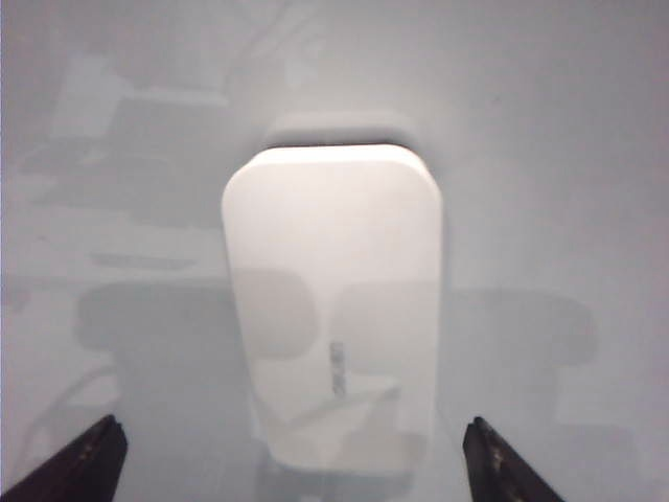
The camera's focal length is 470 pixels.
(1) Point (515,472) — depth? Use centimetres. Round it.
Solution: In camera coordinates, point (515,472) has a depth of 8 cm.
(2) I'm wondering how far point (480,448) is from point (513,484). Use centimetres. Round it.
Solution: The actual distance between point (513,484) and point (480,448) is close to 1 cm.
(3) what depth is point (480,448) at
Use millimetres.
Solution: The z-distance from the camera to point (480,448) is 88 mm.
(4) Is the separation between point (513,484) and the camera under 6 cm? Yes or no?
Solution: No.
